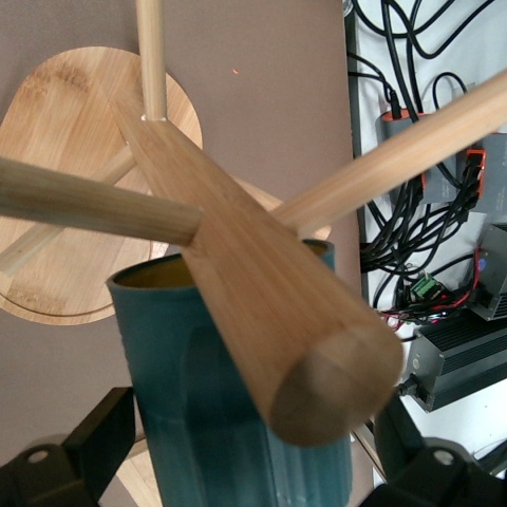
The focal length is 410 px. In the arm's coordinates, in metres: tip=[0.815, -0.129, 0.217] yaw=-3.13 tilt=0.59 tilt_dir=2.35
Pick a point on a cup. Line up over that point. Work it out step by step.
Cup: at (188, 392)
Where the gripper would land: (154, 219)
Offset right in the image: about -0.027 m, after correcting for the viewing angle (in raw pixels, the point is right of the landing spot)
Offset up in the image: about 0.055 m, after correcting for the viewing angle (in raw pixels, the point is below the landing spot)
Image right, in the arm's axes = (cos(yaw), sin(yaw)) = (cos(-3.13), sin(-3.13)) = (-1.000, -0.012)
Image up, in the arm's axes = (-sin(yaw), cos(yaw)) = (0.012, -1.000)
Move = offset right * image right + offset up * image up = -0.027 * (-1.000, -0.012) + 0.055 * (0.012, -1.000) = (0.028, -0.055) m
New position = tip + move = (0.815, -0.129) + (0.028, -0.055) = (0.843, -0.184) m
Length of the move = sqrt(0.028^2 + (-0.055)^2) = 0.062 m
Already lined up (within 0.02 m)? 0.062 >= 0.02, so no
